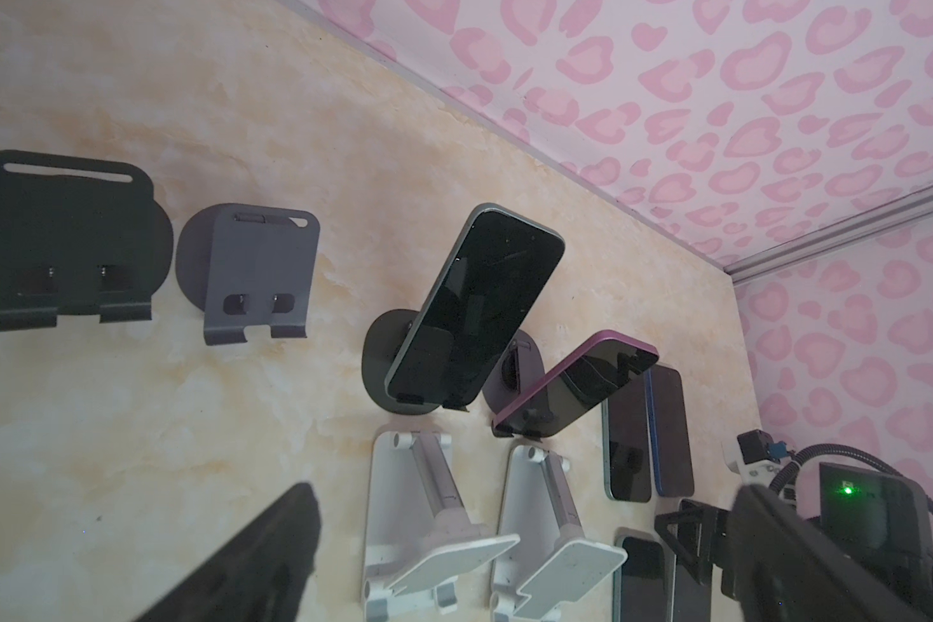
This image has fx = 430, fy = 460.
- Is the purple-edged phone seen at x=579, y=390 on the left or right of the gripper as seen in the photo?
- Right!
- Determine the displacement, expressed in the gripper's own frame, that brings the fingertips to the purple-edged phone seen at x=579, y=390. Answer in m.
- Move the gripper 0.050 metres right, 0.158 metres down and 0.211 metres forward.
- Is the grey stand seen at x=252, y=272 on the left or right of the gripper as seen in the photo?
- Left!
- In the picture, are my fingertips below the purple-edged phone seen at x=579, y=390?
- Yes.
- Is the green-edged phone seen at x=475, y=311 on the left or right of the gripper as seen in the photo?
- Left!
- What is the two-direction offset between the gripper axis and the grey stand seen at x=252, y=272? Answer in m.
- To center the grey stand seen at x=252, y=272 on the tool axis, the gripper moves 0.170 metres left and 0.038 metres down.
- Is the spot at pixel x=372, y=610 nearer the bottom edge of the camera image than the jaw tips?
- Yes.
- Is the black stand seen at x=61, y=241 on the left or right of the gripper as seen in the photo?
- Left!
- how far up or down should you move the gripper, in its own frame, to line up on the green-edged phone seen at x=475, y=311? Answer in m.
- For the arm to point straight at the green-edged phone seen at x=475, y=311, its up/down shift in gripper coordinates is 0.063 metres down.
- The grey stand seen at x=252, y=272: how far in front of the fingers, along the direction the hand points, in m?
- It's 0.182 metres.
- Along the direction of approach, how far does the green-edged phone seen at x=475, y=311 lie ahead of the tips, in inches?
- Around 7.0 inches forward.
